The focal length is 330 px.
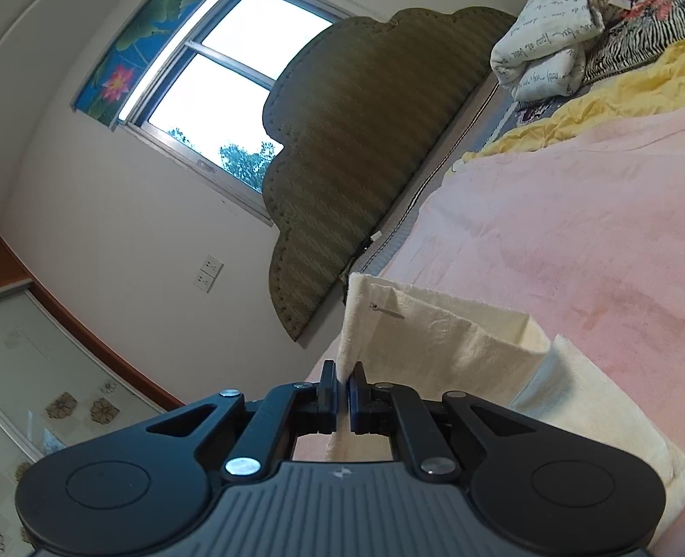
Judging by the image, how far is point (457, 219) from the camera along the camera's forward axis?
0.525m

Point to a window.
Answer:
(221, 91)

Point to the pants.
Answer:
(434, 345)

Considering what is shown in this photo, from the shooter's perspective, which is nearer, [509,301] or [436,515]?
[436,515]

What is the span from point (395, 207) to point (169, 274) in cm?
111.5

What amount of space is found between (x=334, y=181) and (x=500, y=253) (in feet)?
3.638

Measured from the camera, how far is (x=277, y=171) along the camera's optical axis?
1371mm

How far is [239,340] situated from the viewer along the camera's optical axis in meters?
1.544

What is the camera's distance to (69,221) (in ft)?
4.593

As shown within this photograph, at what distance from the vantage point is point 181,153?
1.415 meters

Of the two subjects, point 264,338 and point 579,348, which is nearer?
point 579,348

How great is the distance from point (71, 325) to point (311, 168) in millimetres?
1591

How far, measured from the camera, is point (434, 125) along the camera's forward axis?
1322 millimetres

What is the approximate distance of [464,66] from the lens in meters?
1.261

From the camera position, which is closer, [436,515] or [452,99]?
[436,515]

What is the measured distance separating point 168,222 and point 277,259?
0.590 metres

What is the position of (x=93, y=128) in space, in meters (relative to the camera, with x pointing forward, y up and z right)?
(1.331, 0.854, -1.379)

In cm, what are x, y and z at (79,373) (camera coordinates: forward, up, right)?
(127.3, -46.9, -135.6)

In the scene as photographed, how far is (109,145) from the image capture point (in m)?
1.354
